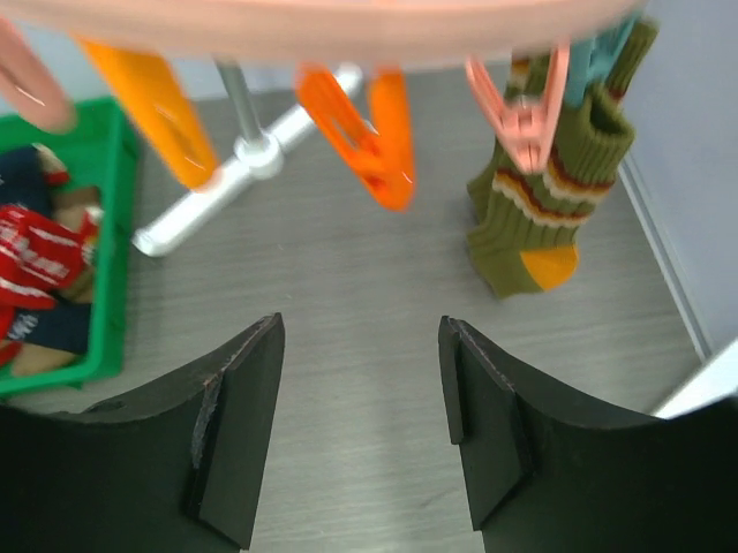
> Which way should the pink clip at pixel [524, 126] slide to reach the farther side edge of the photo, left or right?
left
> If the camera wanted to lean toward the pink clip at pixel [524, 126], which way would it lean, right or left?
right
